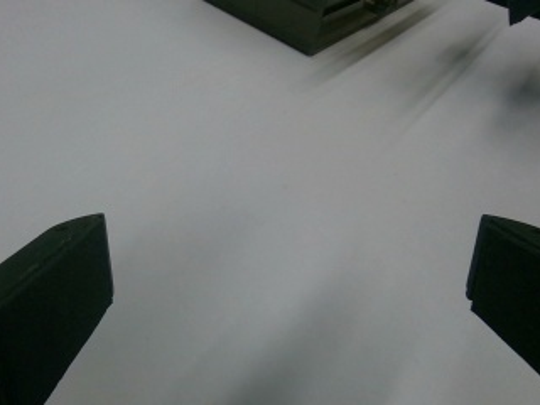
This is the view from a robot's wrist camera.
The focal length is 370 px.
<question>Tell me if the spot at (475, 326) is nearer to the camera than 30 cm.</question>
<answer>Yes.</answer>
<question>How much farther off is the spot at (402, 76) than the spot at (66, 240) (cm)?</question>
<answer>23.7 cm.</answer>
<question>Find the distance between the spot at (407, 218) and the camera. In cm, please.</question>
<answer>20.8 cm.</answer>
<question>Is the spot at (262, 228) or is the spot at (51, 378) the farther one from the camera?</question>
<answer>The spot at (262, 228).</answer>
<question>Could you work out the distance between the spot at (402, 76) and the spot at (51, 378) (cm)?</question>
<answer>31.9 cm.</answer>
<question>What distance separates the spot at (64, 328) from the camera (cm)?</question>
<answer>7.0 cm.</answer>
